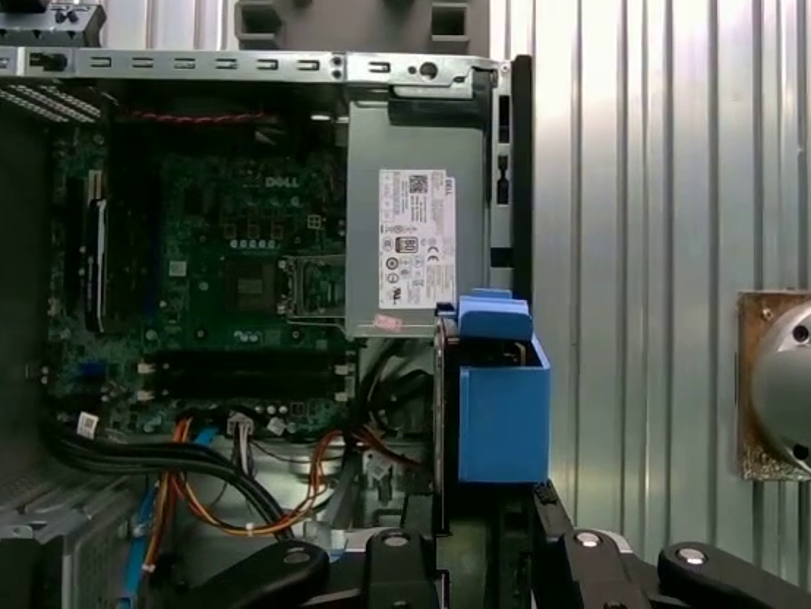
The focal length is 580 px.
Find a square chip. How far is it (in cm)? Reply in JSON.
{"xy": [251, 286], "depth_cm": 45.7}
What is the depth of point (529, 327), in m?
0.134
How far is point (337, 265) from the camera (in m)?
0.460
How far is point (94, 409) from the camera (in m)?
0.444
